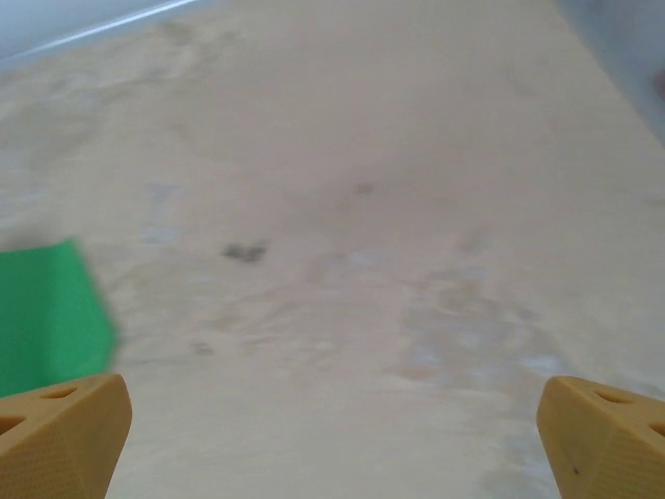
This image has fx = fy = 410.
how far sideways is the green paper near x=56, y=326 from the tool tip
20.1 cm to the left
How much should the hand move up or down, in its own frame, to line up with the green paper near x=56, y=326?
11.1 cm down
